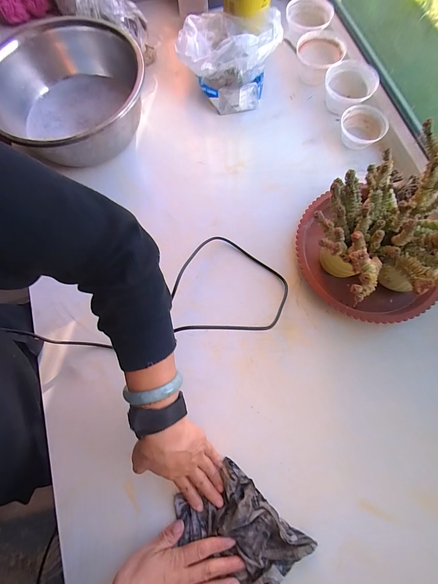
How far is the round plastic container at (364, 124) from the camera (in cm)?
51.5
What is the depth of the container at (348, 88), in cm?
53.3
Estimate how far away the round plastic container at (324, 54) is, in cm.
55.6
